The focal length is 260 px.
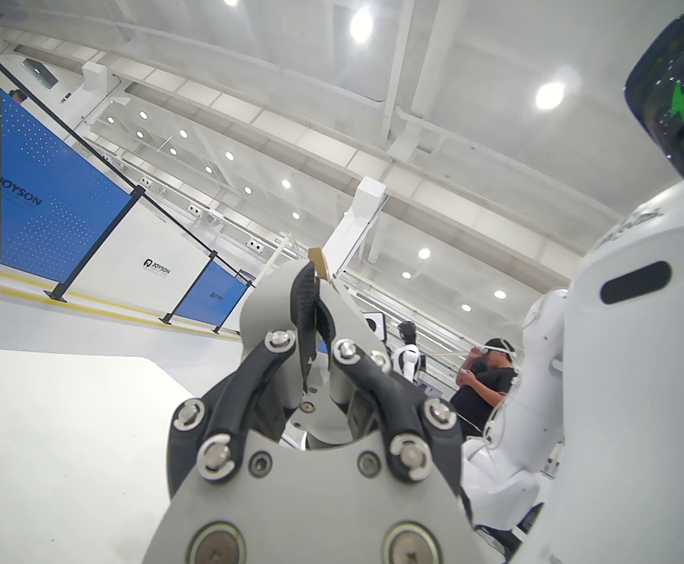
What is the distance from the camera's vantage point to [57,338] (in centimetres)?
151.5

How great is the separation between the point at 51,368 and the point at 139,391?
164mm

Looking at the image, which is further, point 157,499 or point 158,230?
point 158,230

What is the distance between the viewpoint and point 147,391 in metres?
0.542

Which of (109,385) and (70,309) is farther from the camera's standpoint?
(70,309)

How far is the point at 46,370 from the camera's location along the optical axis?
1.291ft

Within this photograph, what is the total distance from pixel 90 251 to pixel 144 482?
8.254 ft

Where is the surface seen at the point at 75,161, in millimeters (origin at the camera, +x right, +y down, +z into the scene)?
(-1732, -868, 1649)

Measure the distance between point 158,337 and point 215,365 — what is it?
0.709 m

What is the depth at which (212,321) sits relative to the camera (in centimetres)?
451.0

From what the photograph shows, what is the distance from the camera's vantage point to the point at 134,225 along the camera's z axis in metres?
2.315

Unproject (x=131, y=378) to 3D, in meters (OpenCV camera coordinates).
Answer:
(-0.424, 0.206, 0.545)

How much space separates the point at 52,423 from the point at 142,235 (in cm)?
264.1

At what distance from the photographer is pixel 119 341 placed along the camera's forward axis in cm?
207.2

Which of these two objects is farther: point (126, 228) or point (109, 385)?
point (126, 228)

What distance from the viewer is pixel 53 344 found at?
143.4 cm

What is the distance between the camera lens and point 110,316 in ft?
7.679
